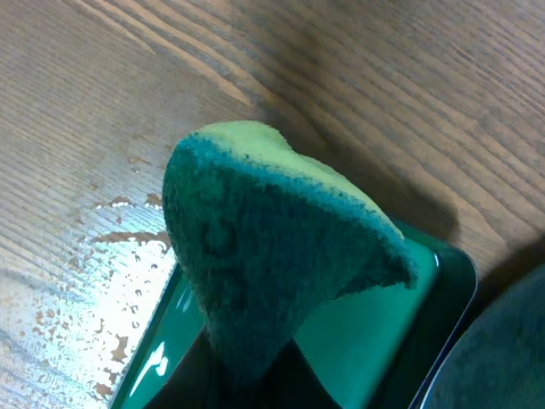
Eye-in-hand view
I'd like the distance from the camera to pixel column 375, row 71.
A: 126 mm B: 1213 mm C: 570 mm D: 268 mm
-> D
Could you estimate how far pixel column 458, row 17 is from the camera?
A: 271 mm B: 419 mm
-> A
Quick one: depth of pixel column 199, row 325?
A: 274 mm B: 179 mm C: 118 mm
-> A
Straight-line distance, pixel column 69, row 238 to pixel column 97, row 270?
A: 15 mm B: 31 mm
-> B
Depth estimate for pixel column 530, row 109, please.
A: 1083 mm B: 286 mm C: 147 mm D: 557 mm
-> B
Pixel column 199, row 325 to pixel column 458, row 17, how far?
A: 31 mm B: 66 mm C: 291 mm D: 138 mm
-> C
Tell me the distance between pixel column 375, row 71 and pixel column 357, row 343.
A: 328 mm B: 204 mm
-> B
How far away from the viewer does pixel column 97, row 270 sit?
A: 144 mm B: 80 mm C: 260 mm D: 469 mm
-> C
